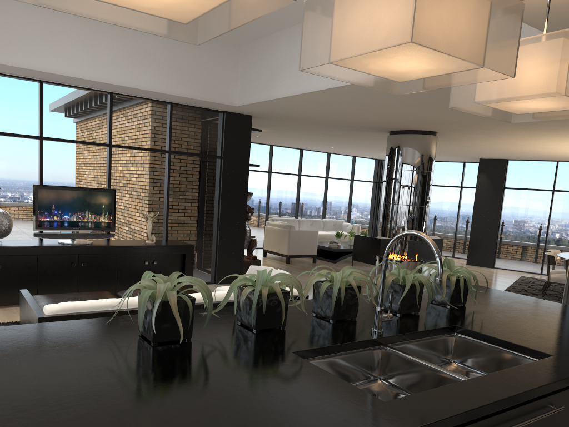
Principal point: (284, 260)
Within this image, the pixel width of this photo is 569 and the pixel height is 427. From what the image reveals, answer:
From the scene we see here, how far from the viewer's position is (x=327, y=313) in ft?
6.76

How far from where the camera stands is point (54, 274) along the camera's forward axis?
19.6ft

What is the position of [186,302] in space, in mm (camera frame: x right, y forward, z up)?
(-325, 1635, -141)

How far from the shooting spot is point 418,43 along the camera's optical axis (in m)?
1.42

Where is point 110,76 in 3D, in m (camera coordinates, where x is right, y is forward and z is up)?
(-2.14, 6.03, 2.26)

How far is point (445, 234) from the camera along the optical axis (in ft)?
47.0

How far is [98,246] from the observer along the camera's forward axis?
6.14 metres

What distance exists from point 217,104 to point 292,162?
643 cm

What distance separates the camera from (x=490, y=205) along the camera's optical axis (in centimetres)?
1238

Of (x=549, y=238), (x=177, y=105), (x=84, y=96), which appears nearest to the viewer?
(x=84, y=96)

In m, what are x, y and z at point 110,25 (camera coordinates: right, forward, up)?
(-2.10, 5.95, 2.84)

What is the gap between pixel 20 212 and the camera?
6284 millimetres

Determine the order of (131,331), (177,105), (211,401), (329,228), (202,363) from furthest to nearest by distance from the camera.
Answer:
(329,228) > (177,105) > (131,331) > (202,363) > (211,401)

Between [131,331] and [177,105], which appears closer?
[131,331]

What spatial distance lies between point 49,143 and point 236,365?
5.96m

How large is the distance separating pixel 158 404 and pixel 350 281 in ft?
3.47

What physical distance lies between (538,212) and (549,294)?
11.4ft

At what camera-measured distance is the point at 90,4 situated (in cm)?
140

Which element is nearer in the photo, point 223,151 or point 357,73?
point 357,73

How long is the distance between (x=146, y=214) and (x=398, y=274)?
5.58 meters

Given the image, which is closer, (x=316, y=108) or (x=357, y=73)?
(x=357, y=73)

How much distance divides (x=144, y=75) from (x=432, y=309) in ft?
17.4

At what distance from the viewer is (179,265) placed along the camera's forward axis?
272 inches
